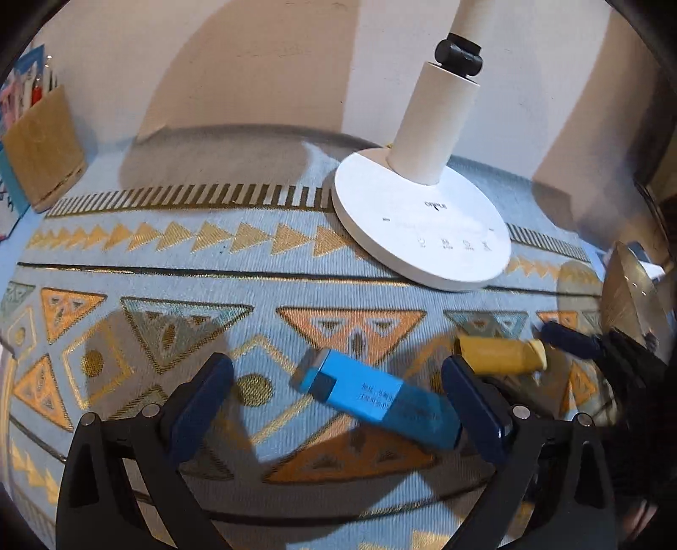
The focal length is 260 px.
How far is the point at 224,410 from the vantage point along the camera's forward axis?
10.1 centimetres

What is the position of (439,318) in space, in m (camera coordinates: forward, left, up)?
(0.149, -0.063, -0.022)

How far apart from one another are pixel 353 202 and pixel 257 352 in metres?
0.112

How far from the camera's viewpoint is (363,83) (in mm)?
191

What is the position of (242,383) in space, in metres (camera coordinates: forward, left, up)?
(0.110, 0.044, -0.047)

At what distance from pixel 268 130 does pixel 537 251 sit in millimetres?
308

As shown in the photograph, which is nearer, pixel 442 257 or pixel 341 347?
pixel 341 347

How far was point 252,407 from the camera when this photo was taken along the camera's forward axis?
0.343ft

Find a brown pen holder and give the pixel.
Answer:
[42,144]

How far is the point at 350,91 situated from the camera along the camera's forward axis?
0.654ft

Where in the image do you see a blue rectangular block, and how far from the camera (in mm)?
(381, 400), 105 mm

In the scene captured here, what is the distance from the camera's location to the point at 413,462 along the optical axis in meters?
0.100

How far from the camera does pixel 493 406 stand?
0.224 ft

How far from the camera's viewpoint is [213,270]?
5.53 inches

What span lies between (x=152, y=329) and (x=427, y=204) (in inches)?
7.95

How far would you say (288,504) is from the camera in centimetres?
8.1

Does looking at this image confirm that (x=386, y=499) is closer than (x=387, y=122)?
Yes

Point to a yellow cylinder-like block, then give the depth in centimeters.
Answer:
(502, 356), 12.8 centimeters

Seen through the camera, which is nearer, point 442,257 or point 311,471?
point 311,471

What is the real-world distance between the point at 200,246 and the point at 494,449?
180 millimetres
